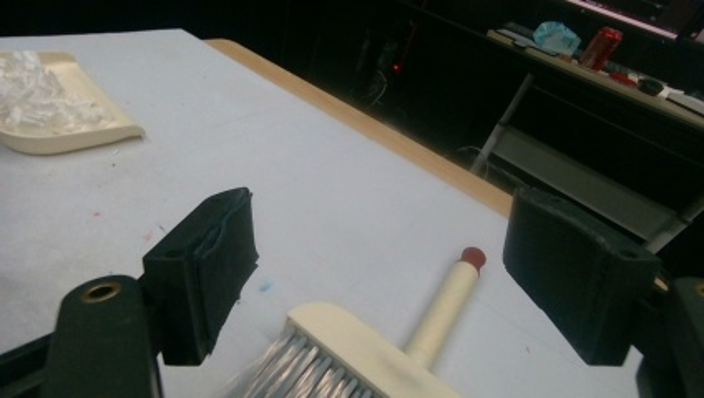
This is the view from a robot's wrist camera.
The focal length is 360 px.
What distance is the brush at (377, 340) from the camera at? Use cm. Answer: 22.4
Roughly how far is the brush at (377, 340) from pixel (366, 355) in the actual scene? Use cm. Answer: 1.3
At what distance from the camera does pixel (366, 355) appear? Use cm. Answer: 21.4
I'd like to know the distance between pixel (193, 203) and pixel (645, 166). Use cm. Answer: 167.3
